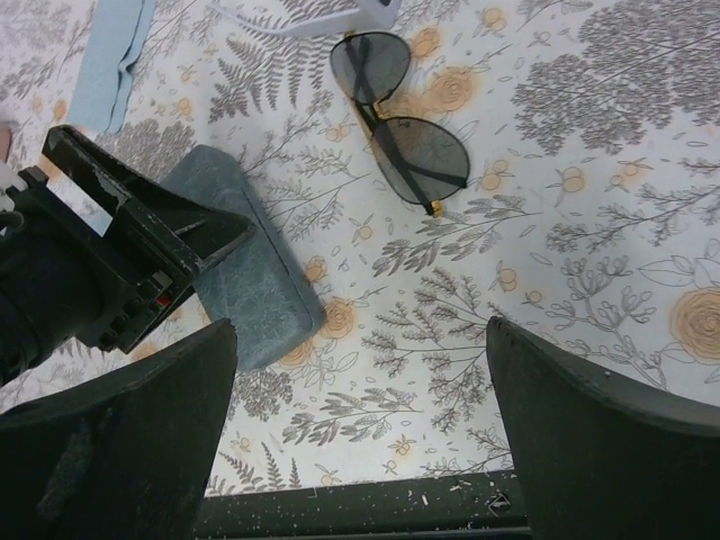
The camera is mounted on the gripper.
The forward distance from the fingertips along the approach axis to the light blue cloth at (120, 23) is 363 mm.
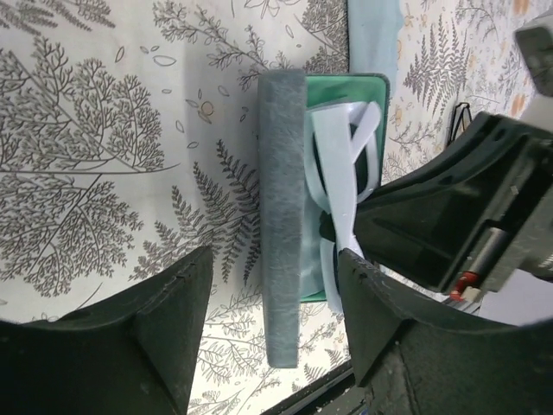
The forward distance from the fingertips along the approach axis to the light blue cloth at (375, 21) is 200 mm.
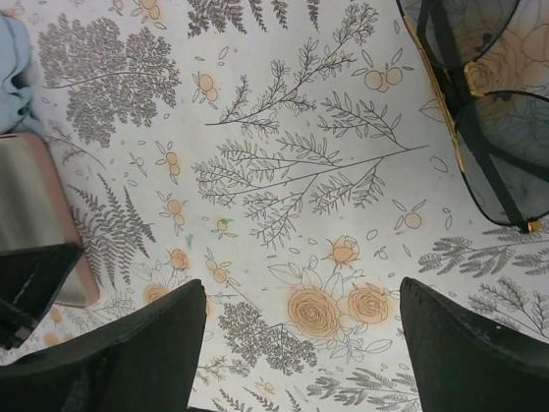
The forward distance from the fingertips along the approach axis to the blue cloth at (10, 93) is 201 mm.
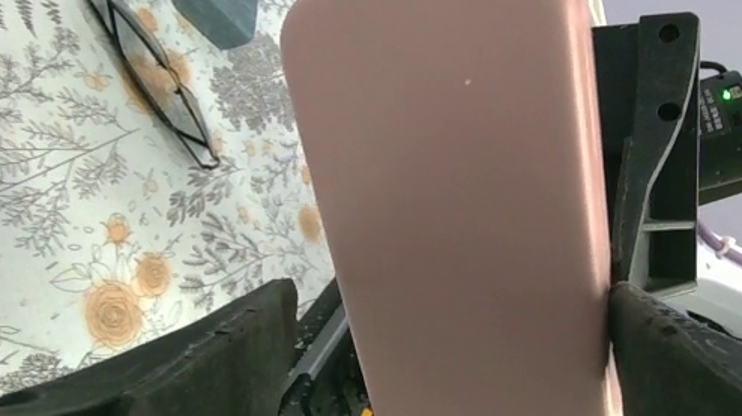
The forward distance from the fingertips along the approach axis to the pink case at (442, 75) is 21 mm.
